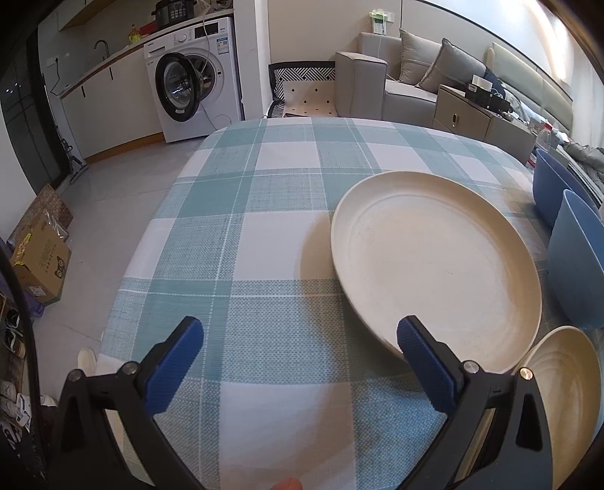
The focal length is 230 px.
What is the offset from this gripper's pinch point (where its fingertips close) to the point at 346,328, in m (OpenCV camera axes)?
(0.030, 0.014, 0.007)

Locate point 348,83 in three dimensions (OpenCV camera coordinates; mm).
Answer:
(295, -994, 1101)

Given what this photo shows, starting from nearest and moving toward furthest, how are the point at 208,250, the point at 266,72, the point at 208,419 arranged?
the point at 208,419 → the point at 208,250 → the point at 266,72

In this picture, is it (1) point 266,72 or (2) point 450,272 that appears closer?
(2) point 450,272

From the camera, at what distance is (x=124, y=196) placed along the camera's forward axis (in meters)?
1.160

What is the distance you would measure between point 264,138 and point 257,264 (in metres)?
0.231

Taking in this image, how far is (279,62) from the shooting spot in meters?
1.571

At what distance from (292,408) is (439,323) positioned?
0.109 m

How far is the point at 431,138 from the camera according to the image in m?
0.337

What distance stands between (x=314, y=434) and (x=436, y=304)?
4.61 inches

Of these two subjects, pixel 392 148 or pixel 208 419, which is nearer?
pixel 208 419

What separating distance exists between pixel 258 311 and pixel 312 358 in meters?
0.046

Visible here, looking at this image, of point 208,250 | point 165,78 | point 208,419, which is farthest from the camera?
point 165,78

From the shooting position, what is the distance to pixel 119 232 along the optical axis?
0.939 m

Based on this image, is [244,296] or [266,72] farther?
[266,72]

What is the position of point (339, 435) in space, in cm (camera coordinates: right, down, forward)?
(2.2, 10.1, 9.5)

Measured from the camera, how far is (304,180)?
0.239 meters

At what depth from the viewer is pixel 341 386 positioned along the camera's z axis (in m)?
0.114

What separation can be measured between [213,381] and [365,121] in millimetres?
438

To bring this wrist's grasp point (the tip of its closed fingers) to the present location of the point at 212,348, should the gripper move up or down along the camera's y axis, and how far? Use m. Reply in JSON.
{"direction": "down", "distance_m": 0.027}

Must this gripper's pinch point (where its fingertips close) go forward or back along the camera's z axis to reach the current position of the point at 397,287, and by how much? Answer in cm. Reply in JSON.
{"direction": "forward", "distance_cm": 2.2}

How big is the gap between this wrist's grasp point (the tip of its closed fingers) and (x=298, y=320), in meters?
0.015

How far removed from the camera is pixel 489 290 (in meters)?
0.144

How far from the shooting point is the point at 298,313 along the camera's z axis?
0.145 m

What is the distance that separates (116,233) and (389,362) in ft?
4.309

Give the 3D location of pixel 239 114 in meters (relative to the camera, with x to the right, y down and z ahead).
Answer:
(-0.434, -0.992, 1.440)

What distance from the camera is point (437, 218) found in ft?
0.637
